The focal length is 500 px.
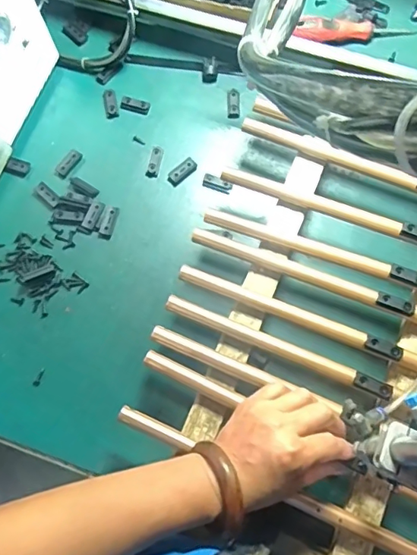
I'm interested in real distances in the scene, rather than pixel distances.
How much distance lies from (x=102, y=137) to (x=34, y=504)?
1.386 feet

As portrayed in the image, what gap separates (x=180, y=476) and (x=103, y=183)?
0.351 meters

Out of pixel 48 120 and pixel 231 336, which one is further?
pixel 48 120

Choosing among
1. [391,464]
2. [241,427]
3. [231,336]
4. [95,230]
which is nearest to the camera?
[391,464]

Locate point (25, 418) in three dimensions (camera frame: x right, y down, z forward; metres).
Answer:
(-0.200, 0.154, 0.550)

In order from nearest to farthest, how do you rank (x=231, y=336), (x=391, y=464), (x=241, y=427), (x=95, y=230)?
(x=391, y=464), (x=241, y=427), (x=231, y=336), (x=95, y=230)

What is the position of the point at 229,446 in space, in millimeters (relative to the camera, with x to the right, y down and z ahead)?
(17, 143, 431)

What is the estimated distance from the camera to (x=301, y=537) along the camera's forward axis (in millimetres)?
487

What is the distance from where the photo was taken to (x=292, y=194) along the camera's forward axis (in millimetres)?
546

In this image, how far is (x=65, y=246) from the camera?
1.936 feet

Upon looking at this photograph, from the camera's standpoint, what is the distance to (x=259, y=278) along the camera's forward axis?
527 mm

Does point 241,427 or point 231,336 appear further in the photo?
point 231,336

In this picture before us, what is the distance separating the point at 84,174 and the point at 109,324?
0.189 meters

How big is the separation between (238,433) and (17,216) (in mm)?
368

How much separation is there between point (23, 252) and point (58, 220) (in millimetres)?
57

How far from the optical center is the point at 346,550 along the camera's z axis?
0.469 metres

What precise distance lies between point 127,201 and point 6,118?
0.165 m

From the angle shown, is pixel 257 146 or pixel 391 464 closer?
pixel 391 464

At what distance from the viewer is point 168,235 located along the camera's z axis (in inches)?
23.25

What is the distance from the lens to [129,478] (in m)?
0.409

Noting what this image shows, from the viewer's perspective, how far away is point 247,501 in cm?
41.2

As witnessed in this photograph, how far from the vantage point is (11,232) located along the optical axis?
0.597 meters

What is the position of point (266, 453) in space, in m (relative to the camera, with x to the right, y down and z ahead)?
(0.046, 0.141, 0.409)
